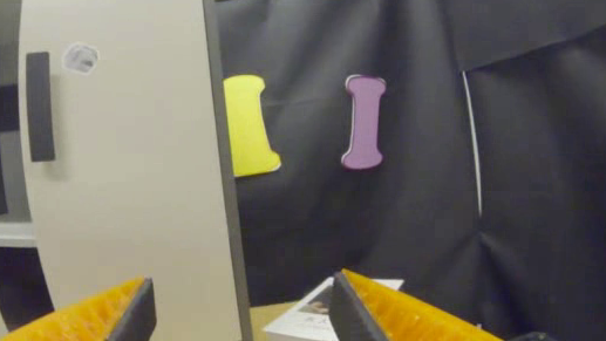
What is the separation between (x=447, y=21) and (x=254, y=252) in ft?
3.214

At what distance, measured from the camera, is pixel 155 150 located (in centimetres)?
43.1

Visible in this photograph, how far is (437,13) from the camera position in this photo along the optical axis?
104.4cm

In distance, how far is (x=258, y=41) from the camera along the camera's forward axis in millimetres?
966

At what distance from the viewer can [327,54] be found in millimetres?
1000

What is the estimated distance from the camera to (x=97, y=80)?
39.5 cm

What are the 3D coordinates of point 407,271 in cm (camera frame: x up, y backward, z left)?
(-36.0, -112.0, -33.7)

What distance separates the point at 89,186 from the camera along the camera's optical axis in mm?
403

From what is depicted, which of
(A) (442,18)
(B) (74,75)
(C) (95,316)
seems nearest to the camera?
(C) (95,316)

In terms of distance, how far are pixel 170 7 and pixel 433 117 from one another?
85.5 centimetres

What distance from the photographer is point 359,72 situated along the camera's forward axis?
1.019 meters

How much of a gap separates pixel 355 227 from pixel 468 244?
0.405m

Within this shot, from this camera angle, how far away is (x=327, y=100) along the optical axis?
99.9cm

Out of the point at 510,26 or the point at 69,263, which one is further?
the point at 510,26

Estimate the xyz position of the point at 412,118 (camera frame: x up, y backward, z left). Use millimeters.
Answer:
(163, -1065, -325)

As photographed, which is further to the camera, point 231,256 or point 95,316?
point 231,256

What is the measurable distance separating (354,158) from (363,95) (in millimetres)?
200

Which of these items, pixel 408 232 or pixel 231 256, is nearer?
pixel 231 256

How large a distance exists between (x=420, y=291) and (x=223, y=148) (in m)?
0.961

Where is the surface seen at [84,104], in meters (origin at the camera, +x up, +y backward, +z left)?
(0.087, -0.392, 0.262)

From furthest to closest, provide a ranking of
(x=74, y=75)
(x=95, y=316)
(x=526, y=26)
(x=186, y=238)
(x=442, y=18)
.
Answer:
(x=442, y=18) → (x=526, y=26) → (x=186, y=238) → (x=74, y=75) → (x=95, y=316)

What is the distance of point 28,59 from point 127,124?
165mm

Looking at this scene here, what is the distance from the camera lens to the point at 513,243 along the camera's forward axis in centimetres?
99.1
